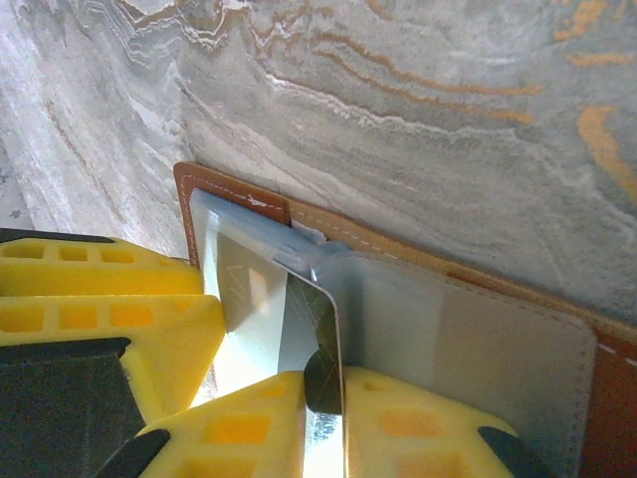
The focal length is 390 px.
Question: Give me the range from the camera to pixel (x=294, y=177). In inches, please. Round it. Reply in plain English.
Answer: In this image, the depth of pixel (x=294, y=177) is roughly 4 inches.

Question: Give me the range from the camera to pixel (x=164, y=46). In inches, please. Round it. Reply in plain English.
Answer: In this image, the depth of pixel (x=164, y=46) is roughly 5 inches.

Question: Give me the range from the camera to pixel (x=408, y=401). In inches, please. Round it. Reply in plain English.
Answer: In this image, the depth of pixel (x=408, y=401) is roughly 3 inches.

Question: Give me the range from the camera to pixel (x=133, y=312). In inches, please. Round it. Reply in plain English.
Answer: In this image, the depth of pixel (x=133, y=312) is roughly 4 inches.

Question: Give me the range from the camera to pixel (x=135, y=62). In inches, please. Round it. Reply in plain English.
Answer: In this image, the depth of pixel (x=135, y=62) is roughly 5 inches.

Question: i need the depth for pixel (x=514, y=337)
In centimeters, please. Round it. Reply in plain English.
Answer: Pixel (x=514, y=337) is at a depth of 6 centimeters.

